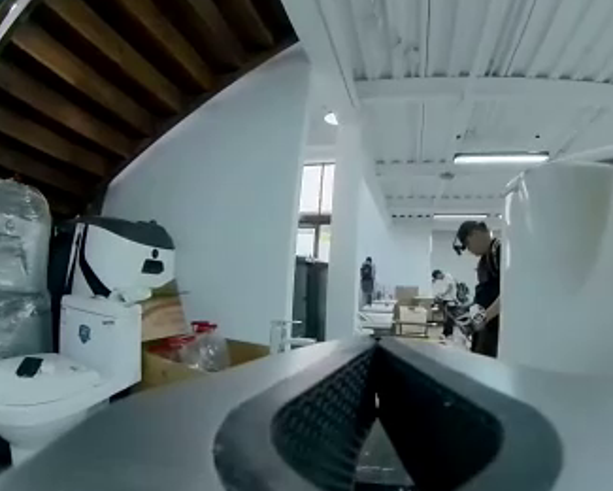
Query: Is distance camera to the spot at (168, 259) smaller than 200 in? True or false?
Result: True.
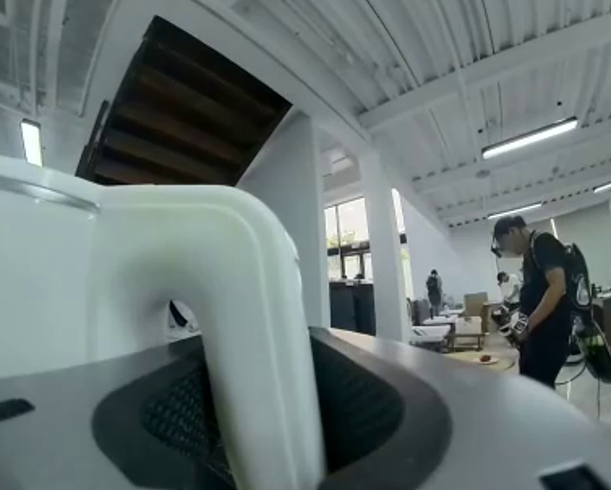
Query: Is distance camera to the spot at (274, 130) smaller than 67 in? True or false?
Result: False.
